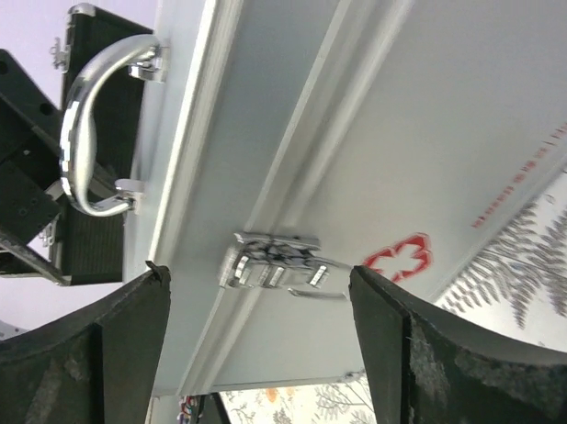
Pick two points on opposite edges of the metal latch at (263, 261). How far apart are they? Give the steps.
Real size ≈ 4.4 cm
Edge pixels: (226, 257), (331, 270)
Size in pixels = sqrt((331 - 226)^2 + (270 - 257)^2) = 106 px
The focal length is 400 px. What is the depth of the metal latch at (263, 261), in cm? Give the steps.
Distance = focal length * real size / size in pixels = 400 * 4.4 / 106 = 16.6 cm
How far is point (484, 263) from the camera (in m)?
0.200
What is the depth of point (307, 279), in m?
0.162
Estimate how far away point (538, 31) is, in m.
0.122
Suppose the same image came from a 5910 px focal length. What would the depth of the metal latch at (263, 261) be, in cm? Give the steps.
Distance = focal length * real size / size in pixels = 5910 * 4.4 / 106 = 245.3 cm
